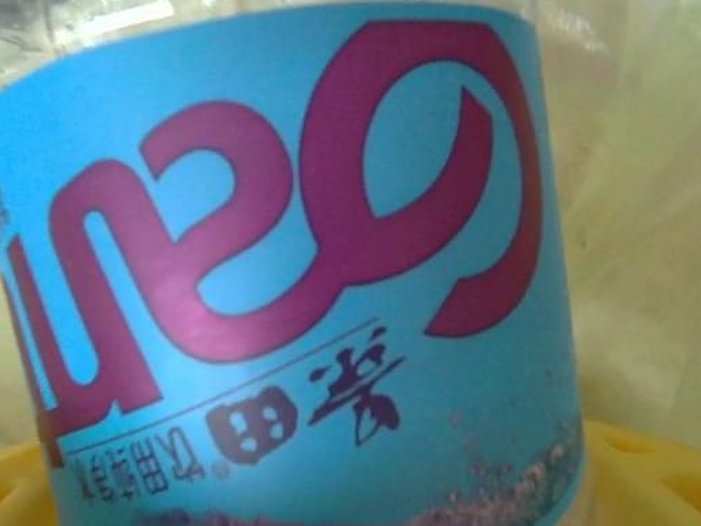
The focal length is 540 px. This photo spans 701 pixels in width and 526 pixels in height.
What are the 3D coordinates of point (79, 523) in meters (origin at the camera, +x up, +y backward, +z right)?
(-0.031, -0.063, -0.032)

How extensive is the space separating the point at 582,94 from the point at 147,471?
0.415 ft

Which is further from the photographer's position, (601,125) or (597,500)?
(601,125)

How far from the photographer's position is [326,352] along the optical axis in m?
0.053

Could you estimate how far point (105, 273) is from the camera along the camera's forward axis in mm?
53

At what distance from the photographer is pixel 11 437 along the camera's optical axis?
0.168 metres

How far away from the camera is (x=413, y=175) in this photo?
55 millimetres

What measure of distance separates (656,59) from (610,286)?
0.079m

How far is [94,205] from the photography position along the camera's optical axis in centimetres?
5.2

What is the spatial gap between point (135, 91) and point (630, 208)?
0.138m

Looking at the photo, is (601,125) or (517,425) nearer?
(517,425)

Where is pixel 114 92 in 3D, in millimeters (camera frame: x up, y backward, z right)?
(16, -50, -23)

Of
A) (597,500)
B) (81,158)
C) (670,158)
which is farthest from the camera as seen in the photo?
(670,158)

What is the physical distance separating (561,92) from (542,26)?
0.018 m

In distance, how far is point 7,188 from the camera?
0.056 m

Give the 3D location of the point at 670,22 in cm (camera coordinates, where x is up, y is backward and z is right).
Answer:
(4.7, -10.6, 6.2)

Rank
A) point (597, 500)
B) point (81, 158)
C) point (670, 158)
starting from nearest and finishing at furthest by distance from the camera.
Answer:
point (81, 158) → point (597, 500) → point (670, 158)

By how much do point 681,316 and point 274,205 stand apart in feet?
0.465

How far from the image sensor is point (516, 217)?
6.2cm

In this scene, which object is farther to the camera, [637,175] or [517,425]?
[637,175]

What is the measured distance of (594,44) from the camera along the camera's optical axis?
4.79 inches

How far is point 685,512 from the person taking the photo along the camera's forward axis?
6.3 centimetres

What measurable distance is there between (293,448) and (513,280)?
30 millimetres
